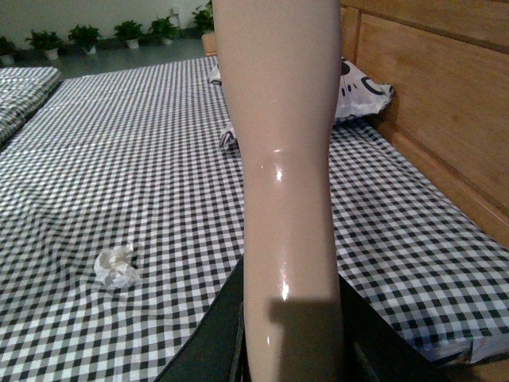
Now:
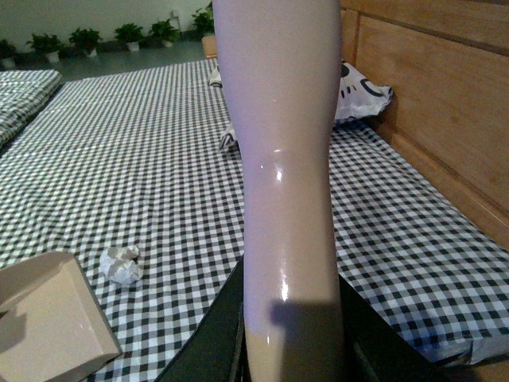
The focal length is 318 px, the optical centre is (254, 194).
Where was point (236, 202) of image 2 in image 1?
[236, 200]
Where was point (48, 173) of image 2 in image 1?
[47, 171]
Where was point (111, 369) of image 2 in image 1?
[112, 366]
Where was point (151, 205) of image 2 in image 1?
[151, 203]
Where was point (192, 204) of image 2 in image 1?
[192, 202]
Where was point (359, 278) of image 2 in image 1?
[359, 276]
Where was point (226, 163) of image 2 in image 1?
[226, 161]
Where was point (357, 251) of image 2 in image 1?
[357, 250]
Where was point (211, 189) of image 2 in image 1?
[211, 187]
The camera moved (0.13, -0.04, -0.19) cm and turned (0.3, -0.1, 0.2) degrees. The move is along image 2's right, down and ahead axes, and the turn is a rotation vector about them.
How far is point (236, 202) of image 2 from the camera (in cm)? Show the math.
Match in image 1: (236, 200)
Lens distortion: small
With the camera's turn undone = (236, 200) rotated by (-0.3, 0.1, -0.2) degrees = (237, 202)
Shift in x = 237 - 236 = 1 px, too small to triangulate
Estimated depth ≈ 62.3 cm
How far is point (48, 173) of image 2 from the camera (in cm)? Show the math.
Match in image 1: (47, 171)
Lens distortion: small
With the camera's turn undone = (47, 171) rotated by (-0.3, 0.1, -0.2) degrees = (48, 173)
Shift in x = 48 - 48 = 0 px, too small to triangulate
Estimated depth ≈ 78.0 cm
